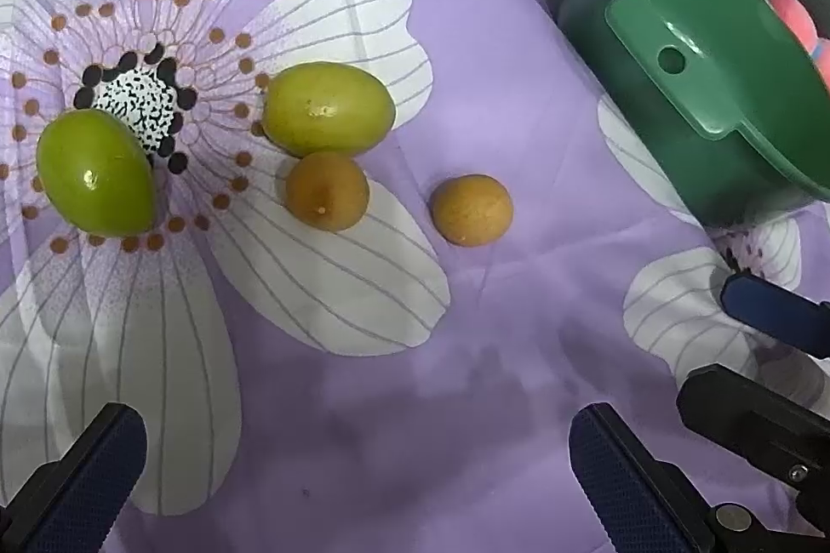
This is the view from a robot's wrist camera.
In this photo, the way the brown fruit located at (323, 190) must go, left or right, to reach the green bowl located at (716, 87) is right.
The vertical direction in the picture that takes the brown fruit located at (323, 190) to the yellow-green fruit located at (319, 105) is up.
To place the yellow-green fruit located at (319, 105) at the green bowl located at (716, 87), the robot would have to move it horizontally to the right in the image.
